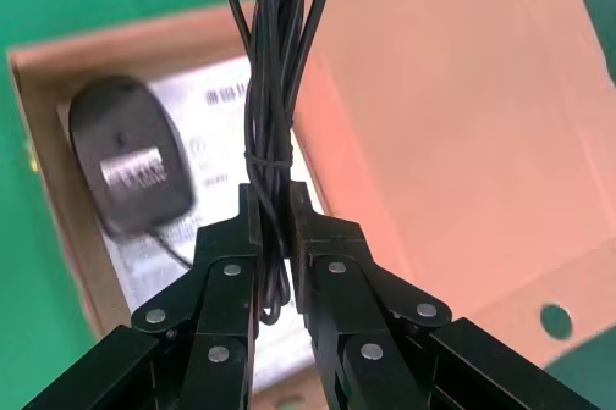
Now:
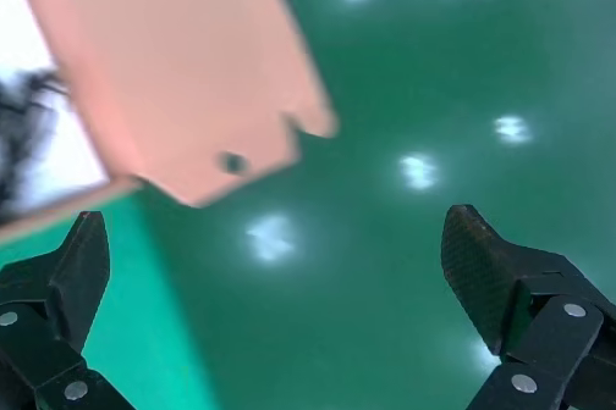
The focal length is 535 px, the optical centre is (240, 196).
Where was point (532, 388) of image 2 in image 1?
on the gripper
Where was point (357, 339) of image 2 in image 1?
out of view
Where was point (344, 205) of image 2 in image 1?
hidden
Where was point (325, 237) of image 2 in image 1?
hidden
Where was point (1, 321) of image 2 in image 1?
on the gripper
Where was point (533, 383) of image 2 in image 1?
on the gripper
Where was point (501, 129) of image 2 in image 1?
out of view
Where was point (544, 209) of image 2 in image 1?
out of view
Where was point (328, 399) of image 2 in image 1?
out of view
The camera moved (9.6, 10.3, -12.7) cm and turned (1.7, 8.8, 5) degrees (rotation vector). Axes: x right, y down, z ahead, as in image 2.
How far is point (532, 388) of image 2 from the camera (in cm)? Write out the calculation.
Match in image 1: it moves with the camera, so can't triangulate
Estimated depth ≈ 7.9 cm
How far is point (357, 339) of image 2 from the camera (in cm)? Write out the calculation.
Match in image 1: out of view, so can't triangulate
Estimated depth ≈ 57.6 cm
